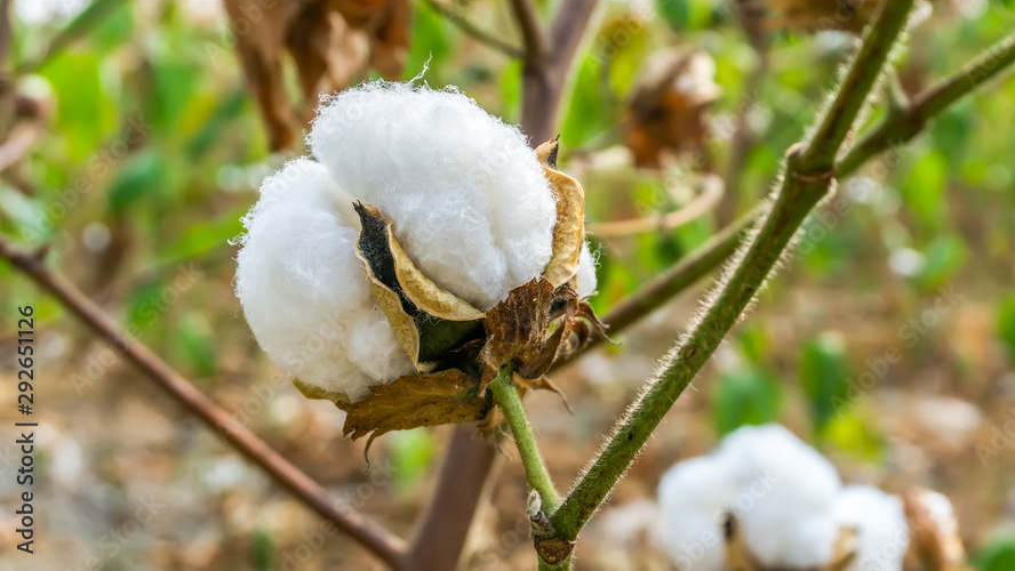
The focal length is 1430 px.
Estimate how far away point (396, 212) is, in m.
0.23
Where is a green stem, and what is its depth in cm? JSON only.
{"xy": [525, 439], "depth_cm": 22.1}
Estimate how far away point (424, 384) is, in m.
0.23
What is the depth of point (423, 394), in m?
0.23
